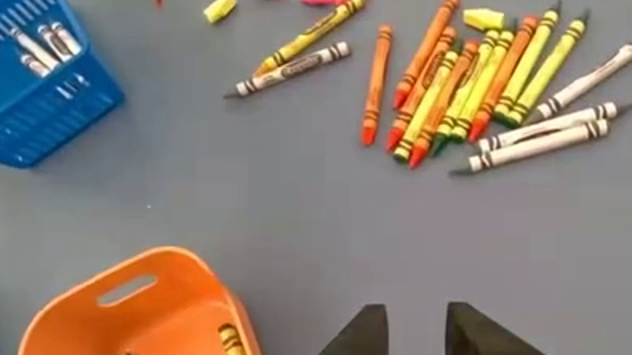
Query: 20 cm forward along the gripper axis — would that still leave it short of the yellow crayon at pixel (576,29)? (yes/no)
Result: Yes.
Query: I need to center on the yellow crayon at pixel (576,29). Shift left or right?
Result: right
